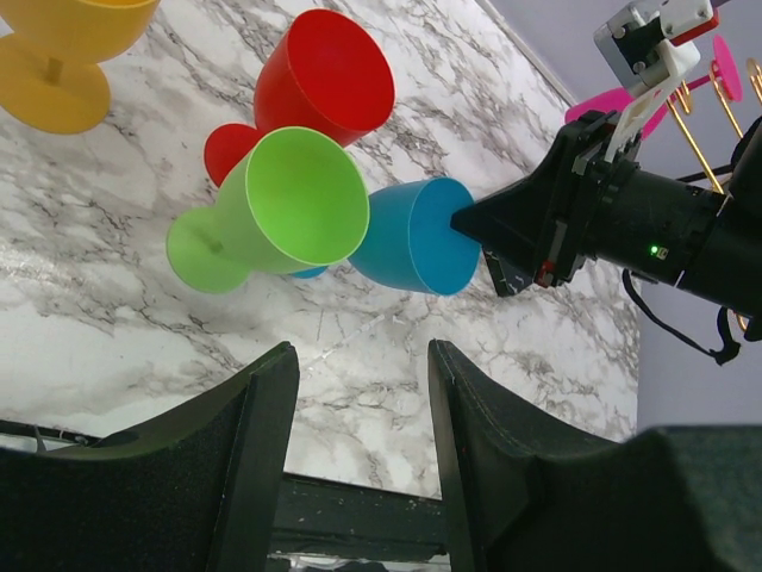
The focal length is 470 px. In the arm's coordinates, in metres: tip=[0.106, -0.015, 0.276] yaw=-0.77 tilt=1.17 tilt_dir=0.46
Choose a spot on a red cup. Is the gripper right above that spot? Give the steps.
Red cup: pixel (326, 82)
Where the gripper would land: (157, 366)
Offset right in the image ≈ 0.072 m
Offset up in the image ≈ 0.204 m
Image right, in the arm's axes = (cos(yaw), sin(yaw)) = (cos(-0.77), sin(-0.77)) = (0.718, -0.696)
Image up, in the arm's axes = (-sin(yaw), cos(yaw)) = (0.696, 0.718)
Move = offset right × image right + offset up × image up = 0.072 × (0.718, -0.696) + 0.204 × (0.696, 0.718) = (0.194, 0.096) m
Target = tip + move = (0.106, -0.015) + (0.194, 0.096) = (0.300, 0.081) m
Length of the move = √(0.194² + 0.096²) = 0.216 m
Lined up (within 0.02 m)? 0.216 ≥ 0.02, so no
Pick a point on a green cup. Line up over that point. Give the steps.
Green cup: pixel (289, 213)
Where the gripper would land: (157, 366)
Offset right in the image ≈ 0.059 m
Offset up in the image ≈ 0.107 m
Image right, in the arm's axes = (cos(yaw), sin(yaw)) = (cos(-0.77), sin(-0.77)) = (0.718, -0.696)
Image up, in the arm's axes = (-sin(yaw), cos(yaw)) = (0.696, 0.718)
Move = offset right × image right + offset up × image up = 0.059 × (0.718, -0.696) + 0.107 × (0.696, 0.718) = (0.117, 0.036) m
Target = tip + move = (0.106, -0.015) + (0.117, 0.036) = (0.223, 0.021) m
Length of the move = √(0.117² + 0.036²) = 0.122 m
Lined up already (within 0.02 m)? 0.122 ≥ 0.02, so no
